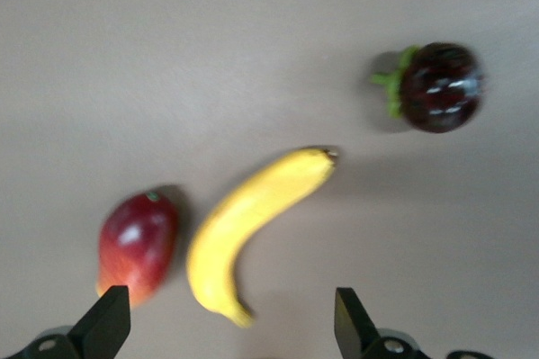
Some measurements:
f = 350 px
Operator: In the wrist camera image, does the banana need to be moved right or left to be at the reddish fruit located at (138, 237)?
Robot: left
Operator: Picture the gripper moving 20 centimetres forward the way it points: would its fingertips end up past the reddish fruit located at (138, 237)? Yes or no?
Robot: yes
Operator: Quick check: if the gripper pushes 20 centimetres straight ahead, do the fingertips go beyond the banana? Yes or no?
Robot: yes
